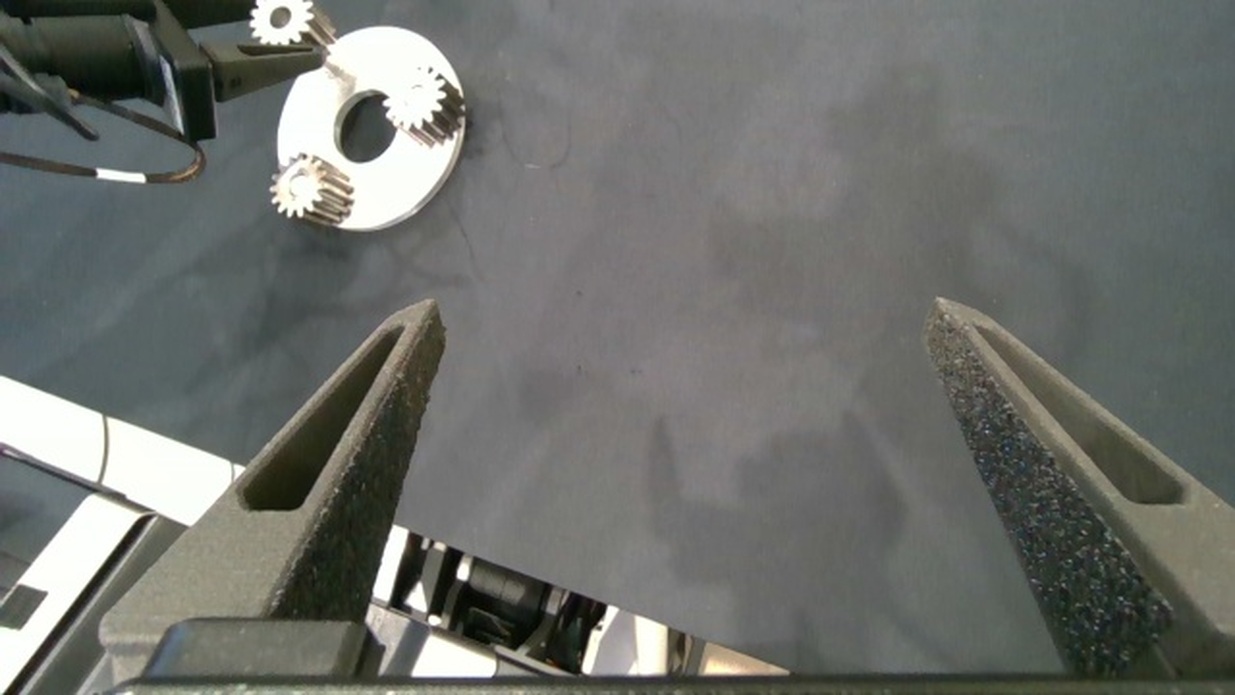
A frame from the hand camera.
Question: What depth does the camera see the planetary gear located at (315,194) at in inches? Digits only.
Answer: 15.5

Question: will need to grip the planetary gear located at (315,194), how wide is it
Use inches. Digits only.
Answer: 2.0

